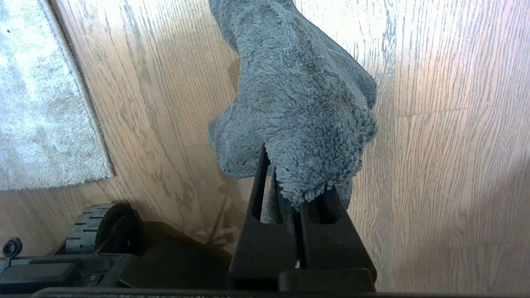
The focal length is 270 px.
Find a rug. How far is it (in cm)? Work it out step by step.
Location: (37, 116)
Endpoints: (56, 21), (56, 187)
Size in the image = 187 - 21 = 166 px
Actual size ~ 28.8 cm
Depth = focal length * actual size / size in the image = 270 * 28.8 / 166 = 46.8 cm
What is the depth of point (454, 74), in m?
0.44
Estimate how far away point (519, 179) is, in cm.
51.6
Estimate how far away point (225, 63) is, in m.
0.43
